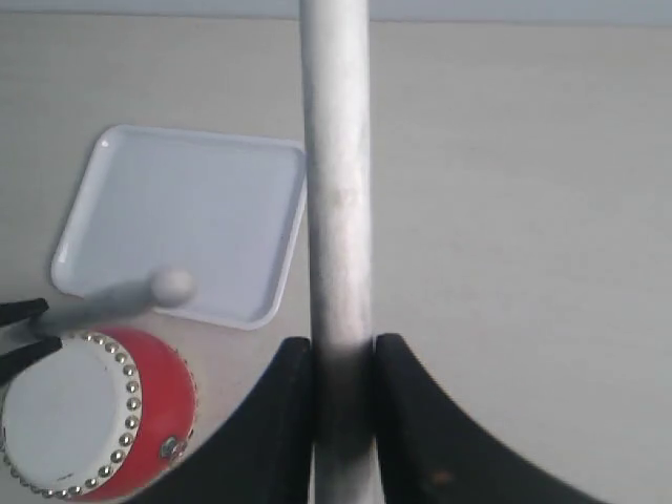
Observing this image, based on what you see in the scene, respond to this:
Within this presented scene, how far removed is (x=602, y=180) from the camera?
44.7cm

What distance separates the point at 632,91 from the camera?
1.527 feet

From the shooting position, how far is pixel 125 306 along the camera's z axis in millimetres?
527

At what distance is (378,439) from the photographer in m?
0.11

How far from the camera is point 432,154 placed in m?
0.49

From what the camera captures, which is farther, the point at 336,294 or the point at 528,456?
the point at 528,456

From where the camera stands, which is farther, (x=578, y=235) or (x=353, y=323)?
(x=578, y=235)

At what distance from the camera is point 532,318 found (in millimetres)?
427

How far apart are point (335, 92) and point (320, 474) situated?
0.07 metres

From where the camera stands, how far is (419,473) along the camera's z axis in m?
0.07

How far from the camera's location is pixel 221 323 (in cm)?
49.2

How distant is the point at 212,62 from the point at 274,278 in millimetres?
273

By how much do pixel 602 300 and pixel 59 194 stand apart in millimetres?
562

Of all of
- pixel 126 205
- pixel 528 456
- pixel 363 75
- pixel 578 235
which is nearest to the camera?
pixel 363 75

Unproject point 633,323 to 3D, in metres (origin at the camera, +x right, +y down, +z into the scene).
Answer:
(0.233, 0.072, 0.407)

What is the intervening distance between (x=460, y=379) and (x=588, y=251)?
15.0cm

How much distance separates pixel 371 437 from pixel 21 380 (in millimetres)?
397

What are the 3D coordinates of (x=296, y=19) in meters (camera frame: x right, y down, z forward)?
(-0.042, -0.239, 0.586)

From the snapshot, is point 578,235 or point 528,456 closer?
point 528,456

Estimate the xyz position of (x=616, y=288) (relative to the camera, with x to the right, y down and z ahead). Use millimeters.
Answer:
(226, 45, 418)

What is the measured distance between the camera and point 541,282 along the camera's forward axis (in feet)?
1.42

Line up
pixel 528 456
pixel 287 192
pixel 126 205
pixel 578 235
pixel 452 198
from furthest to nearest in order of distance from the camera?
pixel 126 205 → pixel 287 192 → pixel 452 198 → pixel 578 235 → pixel 528 456
